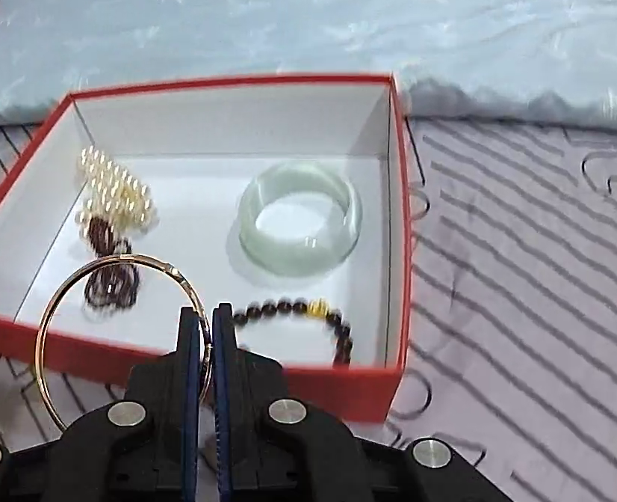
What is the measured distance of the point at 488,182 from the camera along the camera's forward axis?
289 mm

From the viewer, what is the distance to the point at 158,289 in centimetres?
25.9

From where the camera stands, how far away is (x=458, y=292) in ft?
0.806

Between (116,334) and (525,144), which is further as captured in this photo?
(525,144)

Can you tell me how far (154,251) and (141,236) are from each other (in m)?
0.017

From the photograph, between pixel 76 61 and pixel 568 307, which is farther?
pixel 76 61

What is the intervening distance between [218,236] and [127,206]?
0.061 m

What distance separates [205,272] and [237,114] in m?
0.108

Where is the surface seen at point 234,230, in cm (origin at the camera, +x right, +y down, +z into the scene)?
(-4.6, -1.2, 28.4)

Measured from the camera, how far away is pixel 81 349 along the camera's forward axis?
17.9cm

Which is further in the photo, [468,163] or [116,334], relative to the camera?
[468,163]

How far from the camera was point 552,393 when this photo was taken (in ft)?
0.674

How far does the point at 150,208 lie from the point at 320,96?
128 millimetres

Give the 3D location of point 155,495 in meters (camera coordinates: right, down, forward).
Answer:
(-0.022, 0.040, 0.065)

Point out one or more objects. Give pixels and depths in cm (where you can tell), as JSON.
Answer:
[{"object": "mat", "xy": [541, 304], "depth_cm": 23.5}, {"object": "pale jade bangle", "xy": [254, 222]}, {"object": "black bead bracelet", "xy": [295, 308]}, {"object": "thin gold bangle", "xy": [42, 334]}, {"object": "red box", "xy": [355, 390], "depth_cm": 17.0}]

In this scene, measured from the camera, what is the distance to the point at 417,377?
220 mm

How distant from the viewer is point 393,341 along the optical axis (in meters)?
0.183

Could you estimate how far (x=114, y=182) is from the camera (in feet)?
0.926
